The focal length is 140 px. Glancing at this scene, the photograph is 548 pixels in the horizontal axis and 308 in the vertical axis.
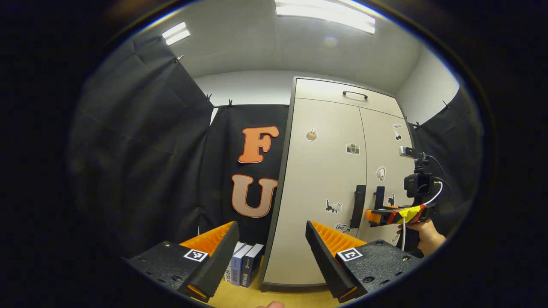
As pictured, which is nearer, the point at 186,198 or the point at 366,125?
the point at 366,125

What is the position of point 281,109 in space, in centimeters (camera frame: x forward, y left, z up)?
(102.0, -6.4, 41.9)

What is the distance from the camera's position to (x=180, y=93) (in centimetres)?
56.9

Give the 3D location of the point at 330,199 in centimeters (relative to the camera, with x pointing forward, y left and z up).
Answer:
(35.1, -16.4, -14.1)

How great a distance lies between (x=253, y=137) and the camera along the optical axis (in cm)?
96.3

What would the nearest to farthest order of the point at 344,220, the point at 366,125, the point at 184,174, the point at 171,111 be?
the point at 344,220
the point at 366,125
the point at 171,111
the point at 184,174

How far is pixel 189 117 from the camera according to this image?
2.366 feet

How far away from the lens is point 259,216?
32.69 inches

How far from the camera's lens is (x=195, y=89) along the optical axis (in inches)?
27.57

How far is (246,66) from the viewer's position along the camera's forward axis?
1779mm

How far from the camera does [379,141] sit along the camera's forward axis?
38.1 centimetres

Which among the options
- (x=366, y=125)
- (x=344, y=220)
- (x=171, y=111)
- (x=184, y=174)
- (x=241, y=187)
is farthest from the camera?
(x=241, y=187)

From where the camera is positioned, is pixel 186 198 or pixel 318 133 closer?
pixel 318 133

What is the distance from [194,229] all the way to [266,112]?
115.0 cm

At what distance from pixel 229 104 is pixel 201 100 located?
0.324 meters

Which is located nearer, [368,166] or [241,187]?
[368,166]

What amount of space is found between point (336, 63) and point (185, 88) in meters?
1.949

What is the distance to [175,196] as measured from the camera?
631mm

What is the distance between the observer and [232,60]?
162.2 centimetres

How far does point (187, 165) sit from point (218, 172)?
0.241 meters

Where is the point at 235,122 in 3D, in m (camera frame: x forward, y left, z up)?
(1.035, 0.302, 0.313)

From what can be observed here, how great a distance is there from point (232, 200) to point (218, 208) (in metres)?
0.143

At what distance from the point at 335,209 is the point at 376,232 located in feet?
0.677
